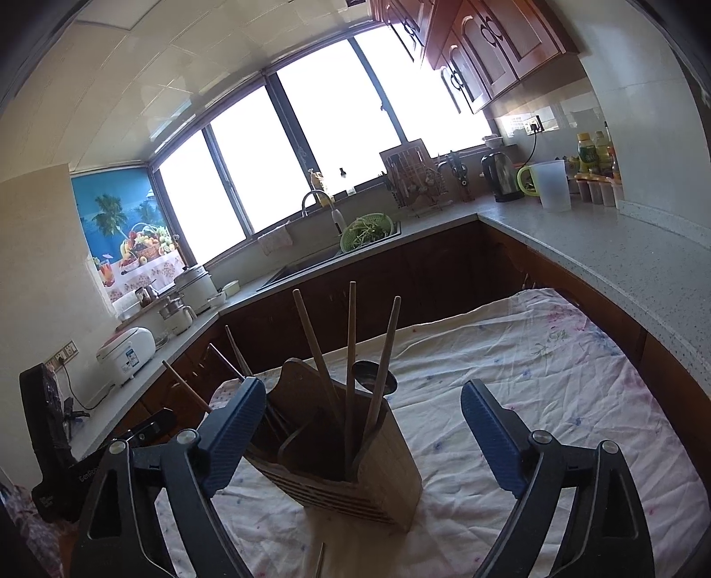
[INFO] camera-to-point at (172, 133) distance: 1.57 m
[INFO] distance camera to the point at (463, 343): 0.43 m
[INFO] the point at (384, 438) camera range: 0.19 m
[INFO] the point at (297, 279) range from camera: 1.26 m
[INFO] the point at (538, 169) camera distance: 0.64 m
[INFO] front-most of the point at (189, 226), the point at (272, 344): the point at (272, 344)
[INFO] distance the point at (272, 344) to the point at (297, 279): 0.43 m
